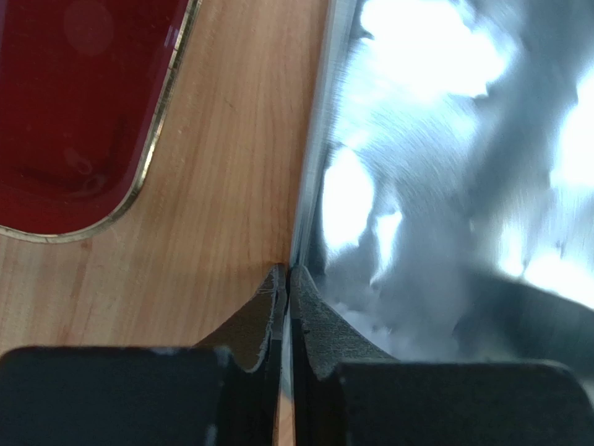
distance between the bare wood table @ (206, 186) and the silver lid @ (485, 186) (cm): 10
depth to the silver lid @ (485, 186) (cm): 15
distance from camera to the bare wood table @ (206, 186) (cm): 14
point (339, 292) depth from viewpoint (cm): 16
